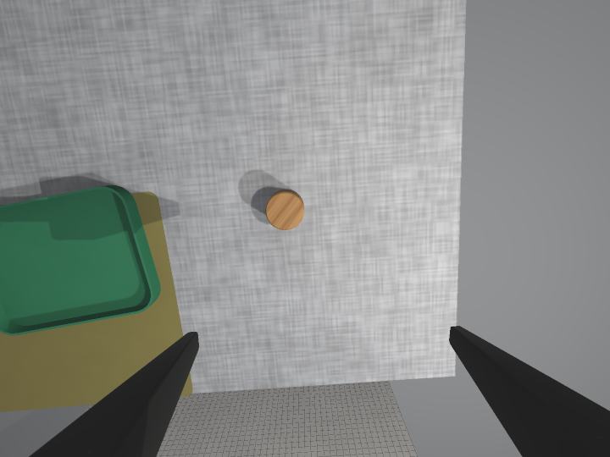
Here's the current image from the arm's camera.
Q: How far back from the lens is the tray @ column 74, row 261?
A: Close to 15.8 inches.
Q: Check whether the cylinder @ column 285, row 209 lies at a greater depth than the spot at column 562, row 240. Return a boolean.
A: false
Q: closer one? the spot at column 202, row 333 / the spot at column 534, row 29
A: Pretty sure it's the spot at column 202, row 333.
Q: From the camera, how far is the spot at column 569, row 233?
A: Close to 46.1 inches.
